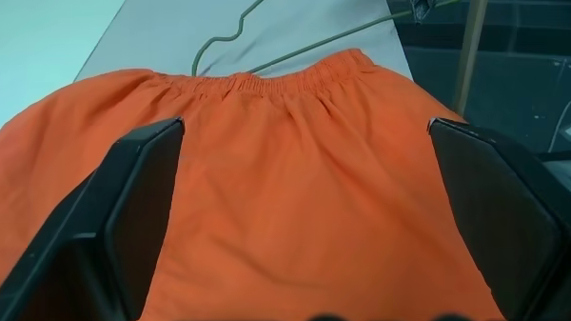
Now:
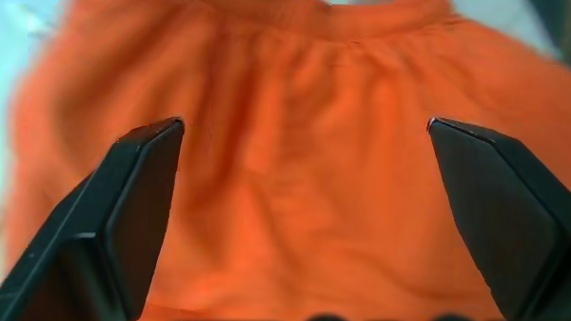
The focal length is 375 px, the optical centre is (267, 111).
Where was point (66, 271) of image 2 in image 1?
on the gripper
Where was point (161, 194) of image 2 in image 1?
on the gripper
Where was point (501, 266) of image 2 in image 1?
on the gripper
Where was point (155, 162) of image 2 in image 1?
on the gripper
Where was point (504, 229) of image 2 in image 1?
on the gripper
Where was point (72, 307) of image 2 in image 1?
on the gripper
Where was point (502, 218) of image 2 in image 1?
on the gripper
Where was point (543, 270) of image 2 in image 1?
on the gripper
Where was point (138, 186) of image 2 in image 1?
on the gripper
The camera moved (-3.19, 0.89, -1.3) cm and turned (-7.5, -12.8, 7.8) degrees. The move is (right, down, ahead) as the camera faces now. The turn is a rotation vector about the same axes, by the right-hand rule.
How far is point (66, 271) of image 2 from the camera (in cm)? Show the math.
Match in image 1: it moves with the camera, so can't triangulate
Depth by eye: about 5.8 cm
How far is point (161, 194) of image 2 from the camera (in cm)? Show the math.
Match in image 1: it moves with the camera, so can't triangulate
Depth by eye: about 8.5 cm
